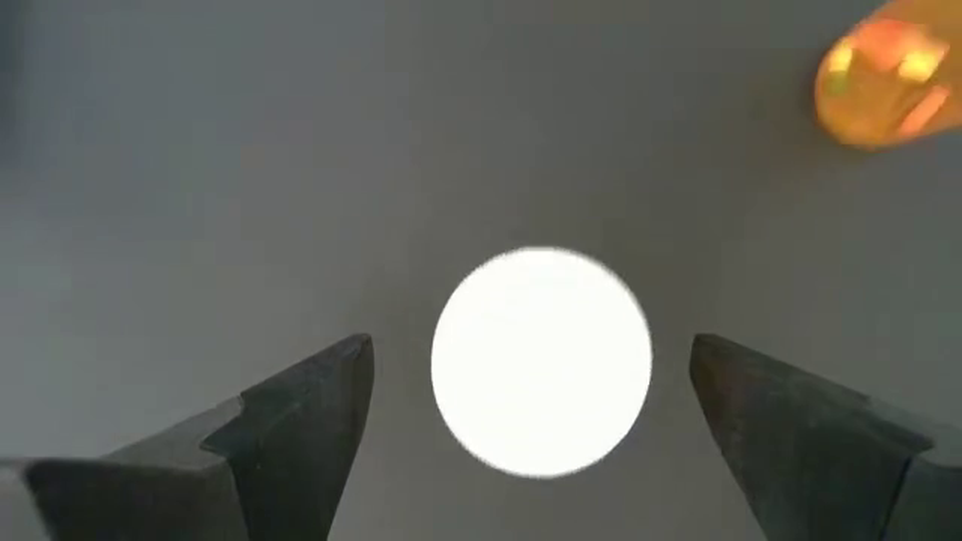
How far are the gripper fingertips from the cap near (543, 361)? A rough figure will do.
From the end effector fingertips to the cap near (543, 361) it is 1 cm.

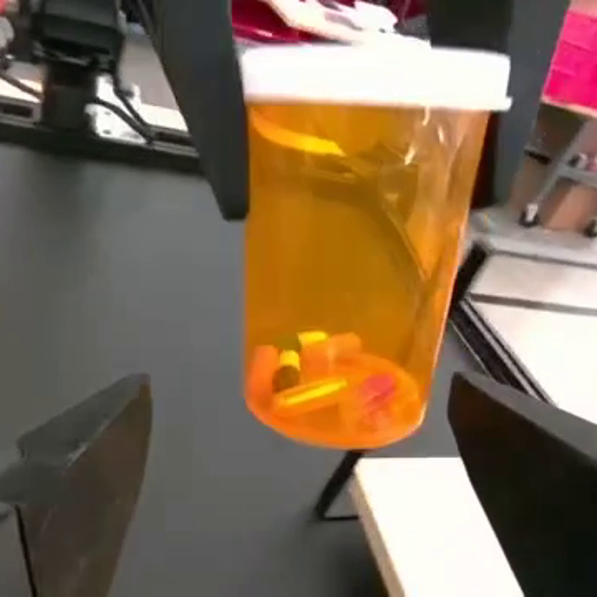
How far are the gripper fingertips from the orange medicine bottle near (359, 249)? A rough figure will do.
From the end effector fingertips to the orange medicine bottle near (359, 249) it is 4 cm.

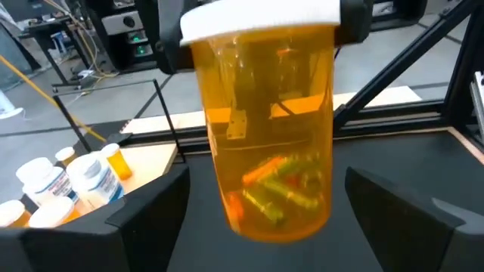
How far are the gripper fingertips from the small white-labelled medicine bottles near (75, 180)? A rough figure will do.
From the end effector fingertips to the small white-labelled medicine bottles near (75, 180) it is 32 cm.

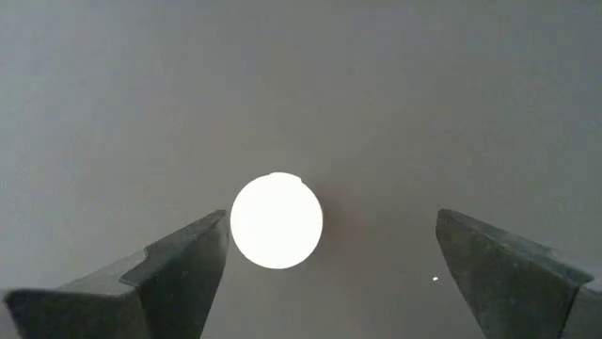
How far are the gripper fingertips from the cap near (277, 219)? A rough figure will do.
From the end effector fingertips to the cap near (277, 219) it is 5 cm.

